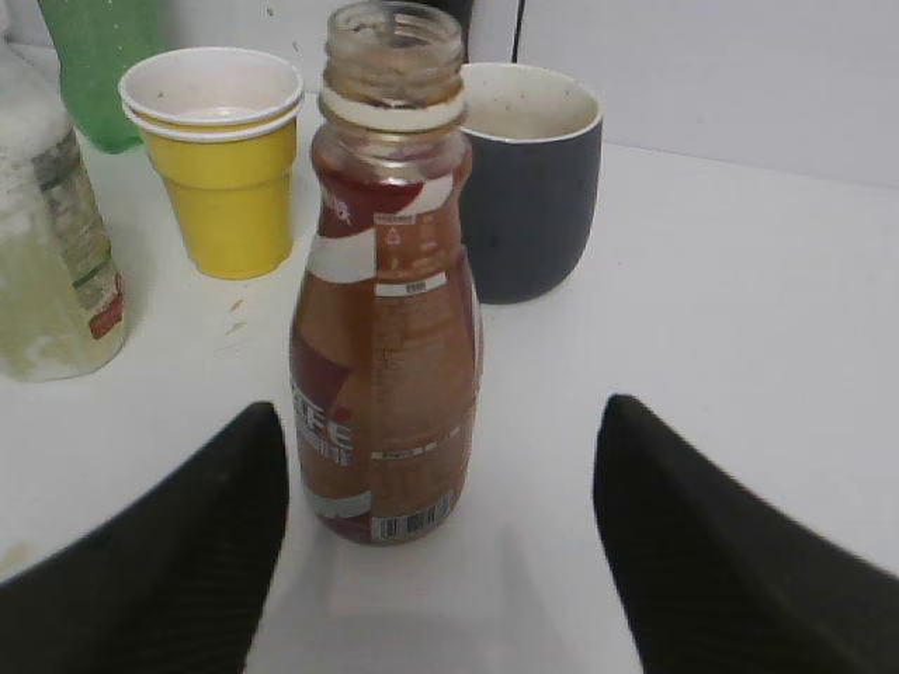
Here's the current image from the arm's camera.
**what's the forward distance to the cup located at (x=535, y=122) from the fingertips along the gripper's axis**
236 mm

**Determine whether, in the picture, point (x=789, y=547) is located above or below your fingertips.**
Below

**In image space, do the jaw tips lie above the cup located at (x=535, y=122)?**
No

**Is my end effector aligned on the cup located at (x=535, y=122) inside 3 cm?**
No

